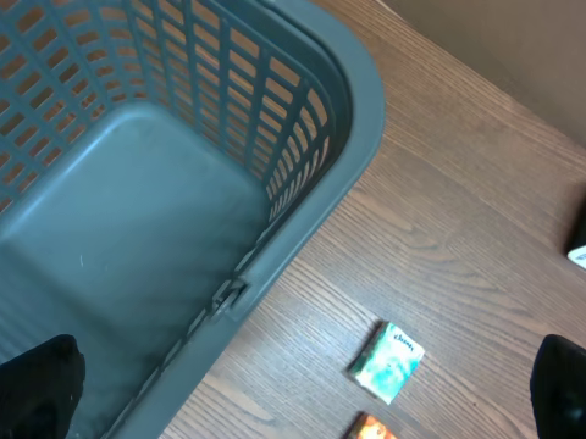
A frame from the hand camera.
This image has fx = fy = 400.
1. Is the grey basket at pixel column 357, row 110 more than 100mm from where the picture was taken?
Yes.
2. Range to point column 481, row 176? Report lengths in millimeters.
544mm.
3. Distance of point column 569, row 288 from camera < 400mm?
No.
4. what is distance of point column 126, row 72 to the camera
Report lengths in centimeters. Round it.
43cm.
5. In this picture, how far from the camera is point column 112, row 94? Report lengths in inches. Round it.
18in.
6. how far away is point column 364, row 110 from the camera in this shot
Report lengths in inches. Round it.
8in.
